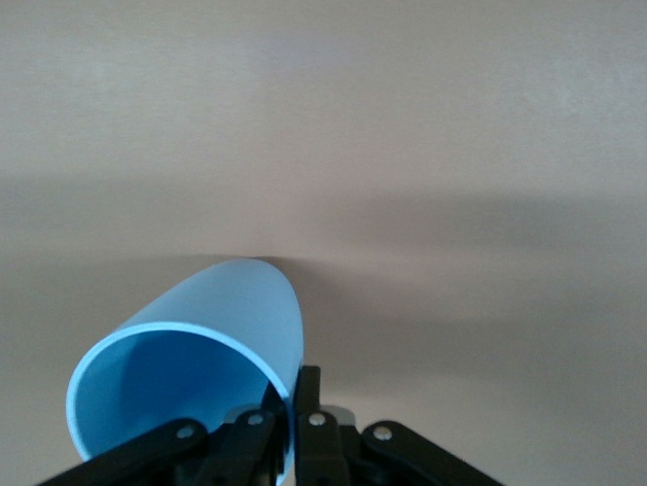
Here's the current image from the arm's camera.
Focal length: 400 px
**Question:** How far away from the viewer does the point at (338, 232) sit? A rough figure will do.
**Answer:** 0.23 meters

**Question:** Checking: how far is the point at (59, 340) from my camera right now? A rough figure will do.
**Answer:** 0.25 meters

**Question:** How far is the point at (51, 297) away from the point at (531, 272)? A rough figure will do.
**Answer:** 0.29 meters

